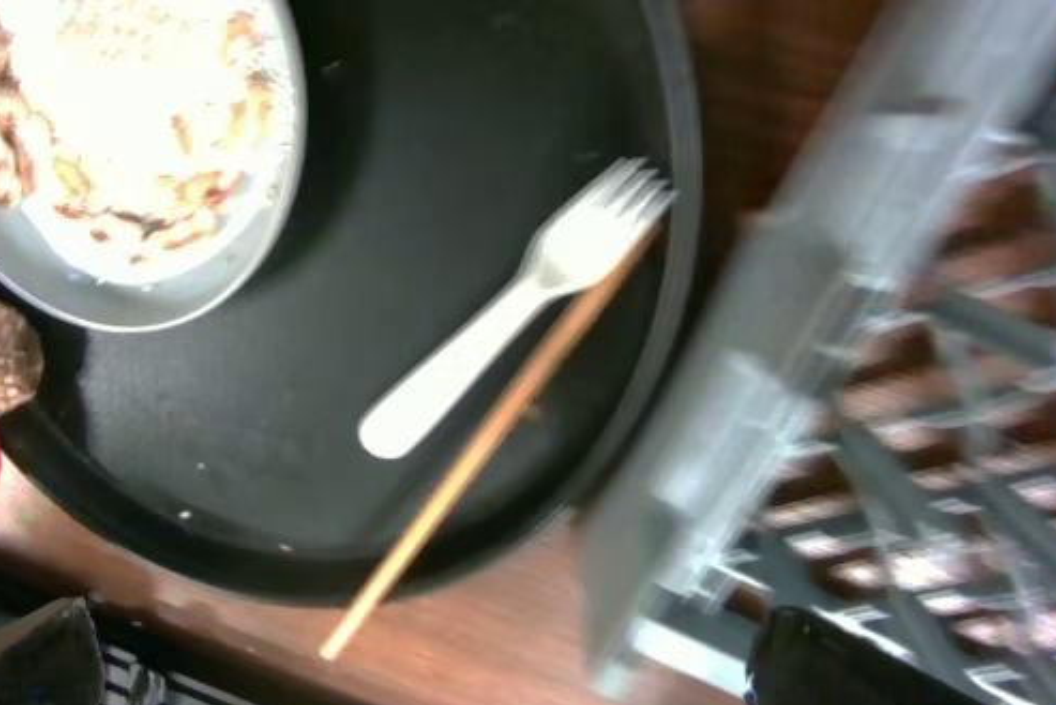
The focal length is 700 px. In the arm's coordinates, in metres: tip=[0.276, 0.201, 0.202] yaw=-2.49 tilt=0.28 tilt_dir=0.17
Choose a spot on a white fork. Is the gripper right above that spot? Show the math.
White fork: pixel (510, 322)
Where the gripper would land: (550, 336)
Error right in the picture ≈ -0.016 m
Error up in the picture ≈ 0.004 m
Picture right, in the arm's axes = (cos(yaw), sin(yaw)) = (cos(-2.49), sin(-2.49)) = (-0.795, -0.606)
Picture up, in the arm's axes = (-sin(yaw), cos(yaw)) = (0.606, -0.795)
Move = error right × picture right + error up × picture up = -0.016 × (-0.795, -0.606) + 0.004 × (0.606, -0.795) = (0.015, 0.007) m
New position = tip + move = (0.276, 0.201) + (0.015, 0.007) = (0.291, 0.208) m
Distance to move = √(0.015² + 0.007²) = 0.017 m
Lined up (within 0.02 m)? 0.017 < 0.02, so yes
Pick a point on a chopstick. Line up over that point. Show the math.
Chopstick: pixel (485, 438)
Where the gripper would land: (550, 336)
Error right in the picture ≈ -0.024 m
Error up in the picture ≈ -0.042 m
Picture right, in the arm's axes = (cos(yaw), sin(yaw)) = (cos(-2.49), sin(-2.49)) = (-0.795, -0.606)
Picture up, in the arm's axes = (-sin(yaw), cos(yaw)) = (0.606, -0.795)
Move = error right × picture right + error up × picture up = -0.024 × (-0.795, -0.606) + (-0.042) × (0.606, -0.795) = (-0.006, 0.048) m
New position = tip + move = (0.276, 0.201) + (-0.006, 0.048) = (0.270, 0.249) m
Distance to move = √((-0.006)² + 0.048²) = 0.048 m
Lined up to begin with (within 0.02 m)? 0.048 ≥ 0.02, so no
